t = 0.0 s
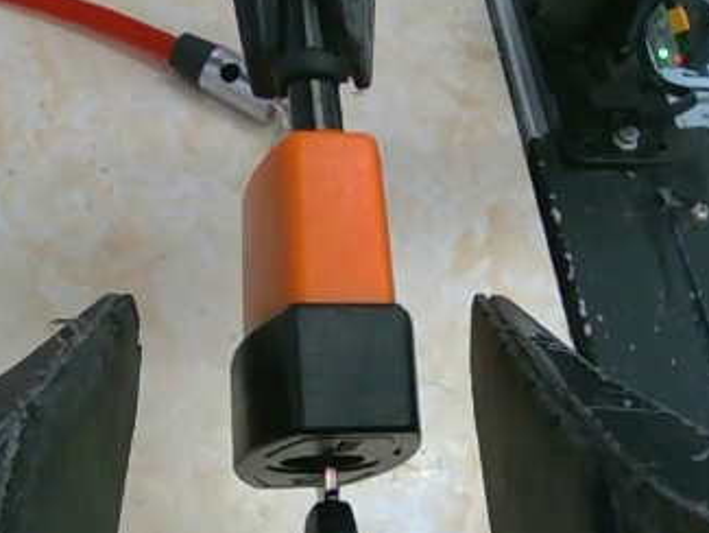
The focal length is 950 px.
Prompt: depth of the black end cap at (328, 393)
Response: It's about 0.107 m away.

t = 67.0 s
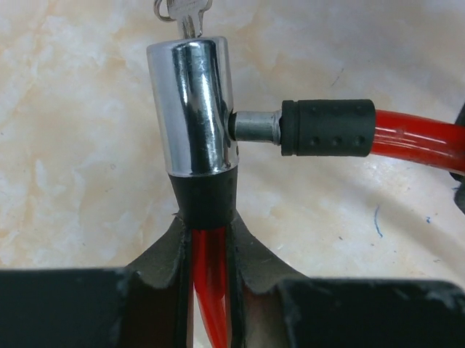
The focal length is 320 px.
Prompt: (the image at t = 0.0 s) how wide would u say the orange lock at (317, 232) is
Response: Close to 0.020 m.

